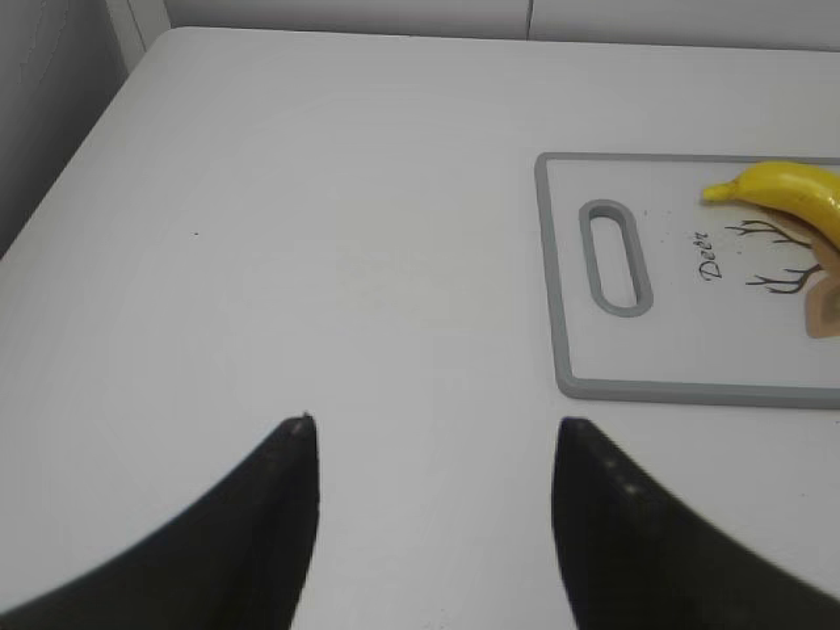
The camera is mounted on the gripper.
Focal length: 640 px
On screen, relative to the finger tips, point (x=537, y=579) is lower.
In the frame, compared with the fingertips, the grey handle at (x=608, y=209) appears higher.
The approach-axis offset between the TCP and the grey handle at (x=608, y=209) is 0.376 meters.
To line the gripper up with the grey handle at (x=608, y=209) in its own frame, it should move 0.134 meters right and 0.036 meters down.
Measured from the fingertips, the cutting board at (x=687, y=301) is 0.353 meters away.
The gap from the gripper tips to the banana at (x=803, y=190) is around 0.440 meters.
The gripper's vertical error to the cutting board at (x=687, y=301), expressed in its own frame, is 0.080 meters down.
